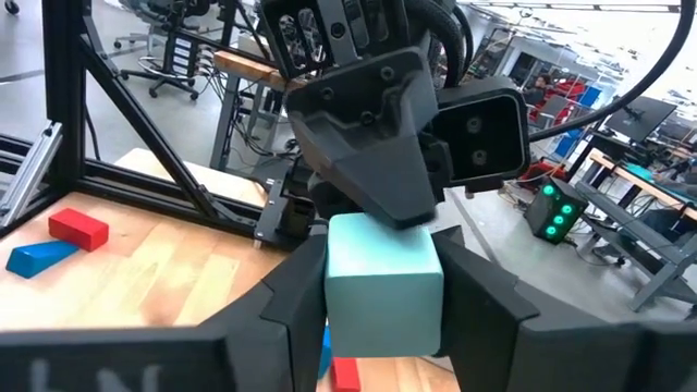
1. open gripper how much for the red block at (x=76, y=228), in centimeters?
Approx. 3.7 cm
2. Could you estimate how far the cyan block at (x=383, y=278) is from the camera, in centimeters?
Approx. 8.5 cm
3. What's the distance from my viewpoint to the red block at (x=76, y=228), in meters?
Approx. 0.435 m
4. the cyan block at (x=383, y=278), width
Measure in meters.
Approx. 0.029 m
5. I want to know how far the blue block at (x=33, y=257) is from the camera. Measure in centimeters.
Approx. 39.0 cm
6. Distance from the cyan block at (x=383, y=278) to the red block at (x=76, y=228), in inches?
Approx. 19.4 in
